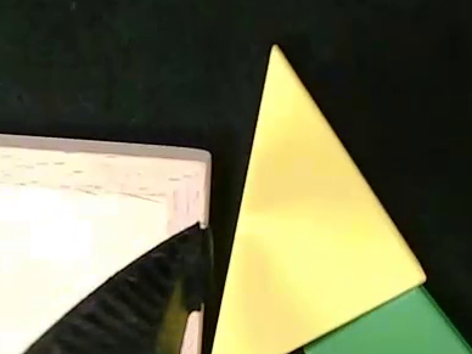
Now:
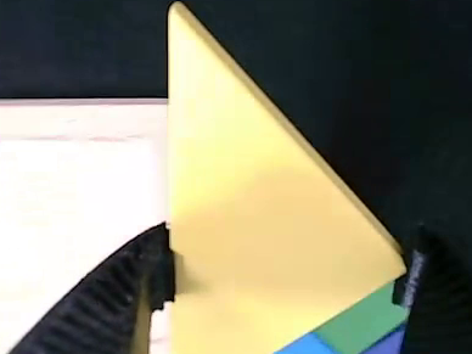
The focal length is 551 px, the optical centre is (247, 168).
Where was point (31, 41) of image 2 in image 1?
out of view
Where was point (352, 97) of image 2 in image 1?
[365, 136]
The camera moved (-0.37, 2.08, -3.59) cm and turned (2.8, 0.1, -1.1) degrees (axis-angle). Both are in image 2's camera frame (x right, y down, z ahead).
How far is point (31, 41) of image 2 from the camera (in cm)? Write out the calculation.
Same point in image 1: out of view, so can't triangulate
Estimated depth ≈ 16.8 cm
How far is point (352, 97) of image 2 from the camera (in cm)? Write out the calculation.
Same point in image 1: (365, 136)
Lens distortion: small
Corrected for the turn = (365, 136) rotated by (-2.8, -0.1, 1.1) degrees = (364, 165)
Parallax in y = 165 - 97 = 68 px
Pixels from centre = 165 - 168 = -3 px
Depth = (focal length * move down - pixels from centre * move ahead) / parallax = (551 * 2.08 - (-3) * (-3.59)) / 68 = (1146.08 - 10.77) / 68 = 1135.31 / 68 = 16.7 cm
